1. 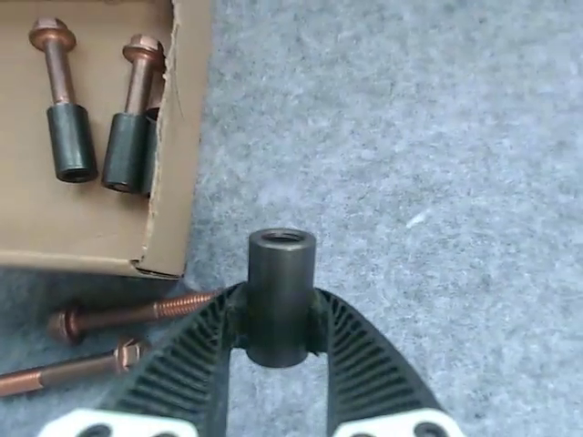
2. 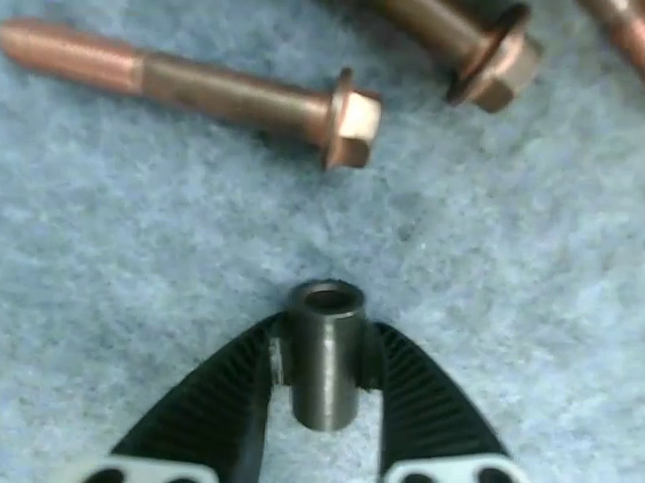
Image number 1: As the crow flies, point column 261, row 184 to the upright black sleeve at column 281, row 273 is 97 millimeters.
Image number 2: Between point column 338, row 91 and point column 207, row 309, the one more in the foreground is point column 338, row 91.
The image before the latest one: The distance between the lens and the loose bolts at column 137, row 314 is 181 millimeters.
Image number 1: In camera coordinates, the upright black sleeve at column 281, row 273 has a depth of 106 millimeters.
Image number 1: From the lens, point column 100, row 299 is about 191 millimeters away.
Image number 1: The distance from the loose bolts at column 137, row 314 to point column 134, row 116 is 89 millimeters.
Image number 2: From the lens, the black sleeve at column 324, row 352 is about 99 millimeters away.
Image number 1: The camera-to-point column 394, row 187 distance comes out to 193 millimeters.
